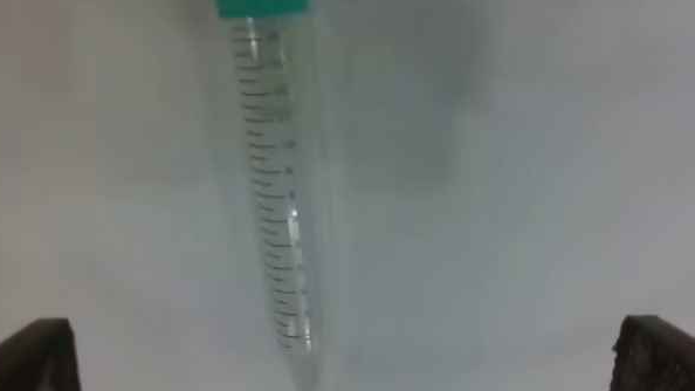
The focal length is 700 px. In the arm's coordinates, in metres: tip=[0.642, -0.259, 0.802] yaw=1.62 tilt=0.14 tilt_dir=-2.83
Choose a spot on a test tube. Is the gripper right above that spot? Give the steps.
Test tube: pixel (276, 175)
Spot straight below the gripper: (344, 225)
Offset right in the picture ~ -0.019 m
Offset up in the picture ~ 0.014 m
Picture right, in the arm's axes = (cos(yaw), sin(yaw)) = (cos(1.62), sin(1.62)) = (-0.049, 0.999)
Picture up, in the arm's axes = (-sin(yaw), cos(yaw)) = (-0.999, -0.049)
Move = offset right * picture right + offset up * picture up = -0.019 * (-0.049, 0.999) + 0.014 * (-0.999, -0.049) = (-0.013, -0.020) m
New position = tip + move = (0.642, -0.259) + (-0.013, -0.020) = (0.629, -0.279) m
Length of the move = sqrt((-0.013)**2 + (-0.020)**2) = 0.024 m
Lined up (within 0.02 m)? 0.024 >= 0.02, so no
